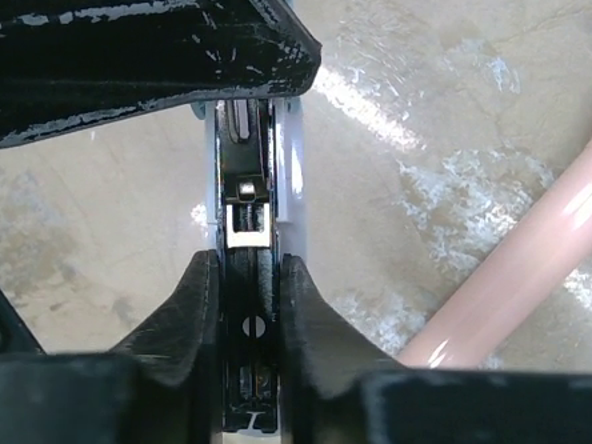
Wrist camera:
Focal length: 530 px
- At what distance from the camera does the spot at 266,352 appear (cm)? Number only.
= 13.4
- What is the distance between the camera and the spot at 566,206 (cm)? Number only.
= 26.0
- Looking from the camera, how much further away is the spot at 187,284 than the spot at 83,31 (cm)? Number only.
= 2.8
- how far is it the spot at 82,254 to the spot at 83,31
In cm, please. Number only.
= 32.0
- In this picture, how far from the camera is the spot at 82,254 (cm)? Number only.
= 37.8
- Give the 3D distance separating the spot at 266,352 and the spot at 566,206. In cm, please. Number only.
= 19.1
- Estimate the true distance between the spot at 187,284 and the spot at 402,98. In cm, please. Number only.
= 23.9
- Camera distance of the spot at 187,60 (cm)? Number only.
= 10.3
